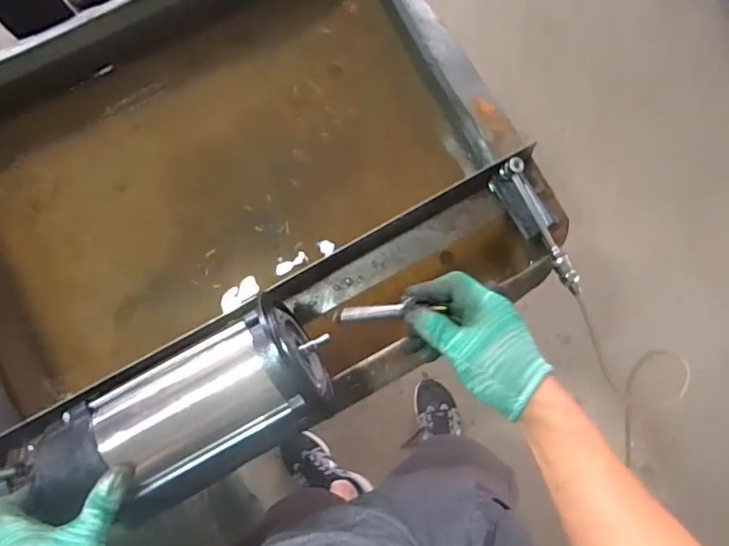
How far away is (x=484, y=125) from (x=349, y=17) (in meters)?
0.353

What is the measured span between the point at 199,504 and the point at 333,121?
1080mm

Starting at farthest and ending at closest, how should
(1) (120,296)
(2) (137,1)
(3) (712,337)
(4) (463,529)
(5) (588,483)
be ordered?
(3) (712,337) → (1) (120,296) → (2) (137,1) → (4) (463,529) → (5) (588,483)

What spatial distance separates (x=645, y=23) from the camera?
132.1 centimetres

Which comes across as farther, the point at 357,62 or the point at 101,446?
the point at 357,62

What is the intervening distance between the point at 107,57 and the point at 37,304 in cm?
36.8

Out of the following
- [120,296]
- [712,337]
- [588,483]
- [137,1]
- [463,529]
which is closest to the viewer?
[588,483]

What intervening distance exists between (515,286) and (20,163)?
2.442 feet

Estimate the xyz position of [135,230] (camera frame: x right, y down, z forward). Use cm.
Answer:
(-33.6, -6.2, 79.6)

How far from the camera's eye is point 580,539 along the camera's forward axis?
35.2cm

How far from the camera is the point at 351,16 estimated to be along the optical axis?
81.4 cm

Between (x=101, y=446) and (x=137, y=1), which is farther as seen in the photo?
(x=137, y=1)

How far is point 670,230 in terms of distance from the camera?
4.347 ft

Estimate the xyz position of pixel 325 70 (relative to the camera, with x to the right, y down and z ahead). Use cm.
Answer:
(-5.6, -32.6, 82.1)

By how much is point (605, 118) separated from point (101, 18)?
1269 millimetres

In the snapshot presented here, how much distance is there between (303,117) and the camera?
81.7 cm

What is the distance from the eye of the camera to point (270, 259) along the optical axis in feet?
2.638

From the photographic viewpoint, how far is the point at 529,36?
1.340 metres

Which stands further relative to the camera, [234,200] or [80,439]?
[234,200]

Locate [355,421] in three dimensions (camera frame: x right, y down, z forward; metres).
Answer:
(-0.014, 0.397, 1.318)

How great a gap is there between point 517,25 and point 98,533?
1432 millimetres

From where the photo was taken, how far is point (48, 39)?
692 millimetres

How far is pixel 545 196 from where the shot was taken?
583 mm
